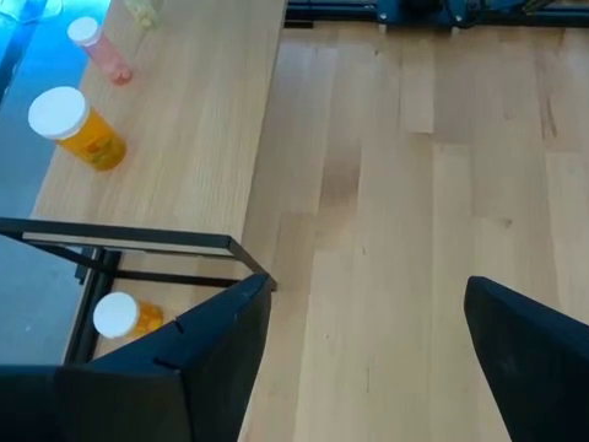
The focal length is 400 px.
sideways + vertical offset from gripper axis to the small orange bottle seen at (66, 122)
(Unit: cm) 22.5cm to the left, then 2.5cm up
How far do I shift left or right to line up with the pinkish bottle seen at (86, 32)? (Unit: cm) 23.0cm to the left
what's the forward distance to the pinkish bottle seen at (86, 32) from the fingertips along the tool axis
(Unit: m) 0.289m
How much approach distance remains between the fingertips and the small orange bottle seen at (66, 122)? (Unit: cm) 22.8cm
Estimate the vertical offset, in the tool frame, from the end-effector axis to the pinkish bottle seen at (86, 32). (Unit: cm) 9.7cm up
